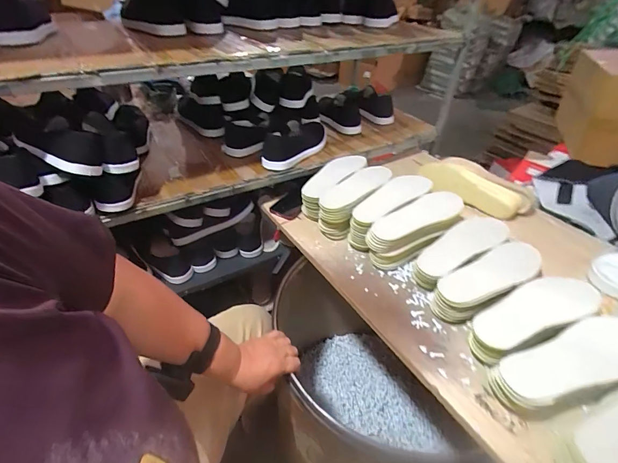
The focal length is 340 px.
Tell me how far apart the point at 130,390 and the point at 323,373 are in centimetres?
86.6

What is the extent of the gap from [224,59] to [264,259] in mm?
595

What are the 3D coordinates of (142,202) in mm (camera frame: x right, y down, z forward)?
(-376, -65, 767)

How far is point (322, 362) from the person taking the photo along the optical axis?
1.069 meters

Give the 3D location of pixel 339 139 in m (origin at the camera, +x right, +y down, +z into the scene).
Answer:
(0.099, -0.295, 1.085)

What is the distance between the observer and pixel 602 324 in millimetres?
546

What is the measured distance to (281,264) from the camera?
109.1 cm

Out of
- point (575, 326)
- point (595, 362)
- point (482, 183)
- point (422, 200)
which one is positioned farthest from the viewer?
point (482, 183)

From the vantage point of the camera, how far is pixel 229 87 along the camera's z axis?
1036 millimetres

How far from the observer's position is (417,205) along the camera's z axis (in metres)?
0.769

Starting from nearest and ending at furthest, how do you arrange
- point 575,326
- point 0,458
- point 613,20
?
1. point 0,458
2. point 575,326
3. point 613,20

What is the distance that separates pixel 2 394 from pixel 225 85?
1016 millimetres

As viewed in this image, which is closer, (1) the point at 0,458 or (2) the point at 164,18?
(1) the point at 0,458

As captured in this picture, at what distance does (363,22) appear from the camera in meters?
1.019

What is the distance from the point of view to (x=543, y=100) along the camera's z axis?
83.78 inches

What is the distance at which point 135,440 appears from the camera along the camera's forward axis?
0.209 meters

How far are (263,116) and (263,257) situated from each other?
0.440 metres

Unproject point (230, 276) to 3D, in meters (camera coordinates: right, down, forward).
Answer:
(-0.247, 0.142, 1.069)

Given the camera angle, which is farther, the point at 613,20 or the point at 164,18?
the point at 613,20

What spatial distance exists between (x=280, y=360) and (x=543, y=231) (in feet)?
2.403

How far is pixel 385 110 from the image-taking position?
1.178 meters

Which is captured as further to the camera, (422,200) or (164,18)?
(164,18)

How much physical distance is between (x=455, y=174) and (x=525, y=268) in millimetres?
331
